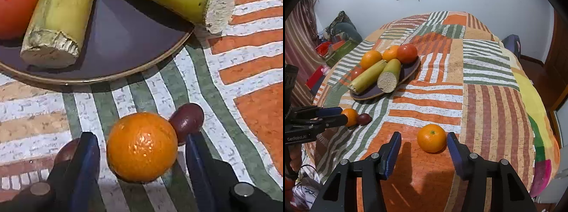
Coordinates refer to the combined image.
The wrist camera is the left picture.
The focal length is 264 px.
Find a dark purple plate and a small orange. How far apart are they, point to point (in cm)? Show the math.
Dark purple plate: at (126, 49), depth ≈ 17.3 cm
Small orange: at (142, 146), depth ≈ 11.8 cm
Gap across the image ≈ 5.0 cm
Depth gap = 17.3 − 11.8 = 5.5 cm
Straight-line distance = √(gap across the image² + depth gap²) = √(5.0² + 5.5²) = 7.4 cm
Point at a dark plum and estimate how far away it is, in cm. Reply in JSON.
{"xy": [187, 119], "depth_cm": 14.5}
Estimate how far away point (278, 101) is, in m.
0.176
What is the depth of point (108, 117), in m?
0.152
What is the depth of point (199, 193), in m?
0.086
